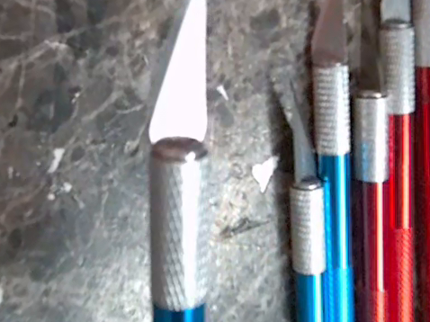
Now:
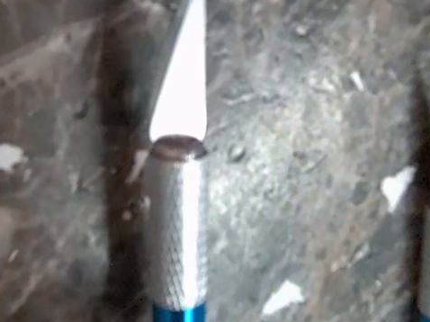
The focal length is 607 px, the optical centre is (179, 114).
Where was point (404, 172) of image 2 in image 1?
[269, 160]
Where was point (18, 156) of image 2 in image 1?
out of view
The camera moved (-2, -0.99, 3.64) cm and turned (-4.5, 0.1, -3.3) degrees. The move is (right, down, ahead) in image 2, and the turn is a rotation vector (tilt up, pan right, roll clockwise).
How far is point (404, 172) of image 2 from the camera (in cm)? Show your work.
Same point in image 1: (269, 160)
Lens distortion: small
With the camera's turn undone = (269, 160) rotated by (4.5, -0.1, 3.3) degrees = (266, 117)
Parallax in x = 266 - 404 = -138 px
Pixels from centre = 266 - 179 = 87 px
Depth = (focal length × move right - pixels from centre × move ahead) / parallax = (607 × (-2) - 87 × 3.64) / (-138) = (-1214 - 316.68) / (-138) = -1530.68 / (-138) = 11.1 cm
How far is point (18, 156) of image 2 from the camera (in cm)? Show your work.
Same point in image 1: out of view, so can't triangulate
Estimated depth ≈ 8.5 cm
